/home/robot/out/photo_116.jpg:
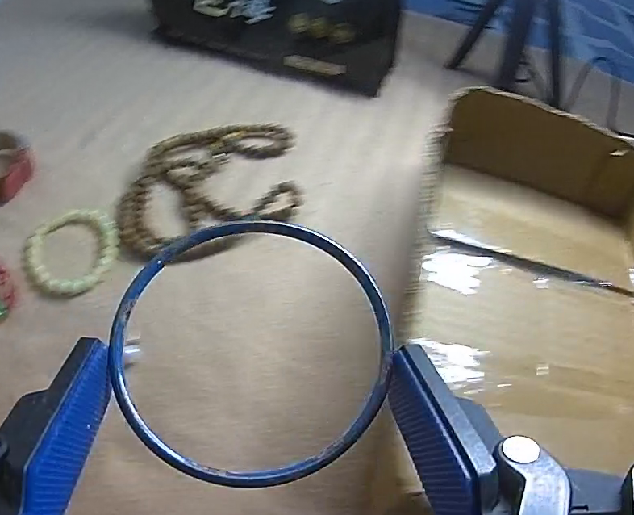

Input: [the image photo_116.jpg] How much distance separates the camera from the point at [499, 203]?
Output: 31.9 centimeters
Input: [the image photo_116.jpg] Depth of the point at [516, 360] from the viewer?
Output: 24.6 centimeters
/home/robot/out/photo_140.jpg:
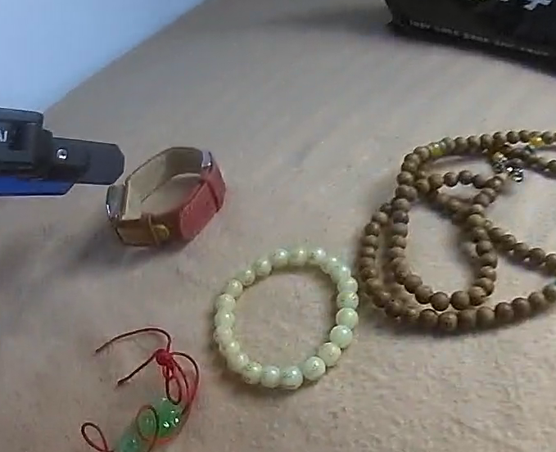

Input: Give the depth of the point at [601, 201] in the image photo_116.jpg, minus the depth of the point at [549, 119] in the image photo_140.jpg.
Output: 8.3 centimeters
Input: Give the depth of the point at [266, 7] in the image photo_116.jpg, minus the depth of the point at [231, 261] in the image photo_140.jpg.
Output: 16.5 centimeters
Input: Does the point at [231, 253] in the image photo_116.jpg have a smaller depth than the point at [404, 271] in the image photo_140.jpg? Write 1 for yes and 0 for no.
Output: 0
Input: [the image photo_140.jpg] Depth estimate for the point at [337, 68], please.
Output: 33.4 centimeters
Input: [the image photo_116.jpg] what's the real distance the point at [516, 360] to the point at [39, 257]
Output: 27.2 centimeters
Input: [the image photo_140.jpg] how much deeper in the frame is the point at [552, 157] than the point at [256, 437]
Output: 6.5 centimeters
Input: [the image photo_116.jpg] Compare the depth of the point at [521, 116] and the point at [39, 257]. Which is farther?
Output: the point at [521, 116]
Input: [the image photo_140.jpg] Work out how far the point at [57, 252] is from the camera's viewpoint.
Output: 26.8 centimeters
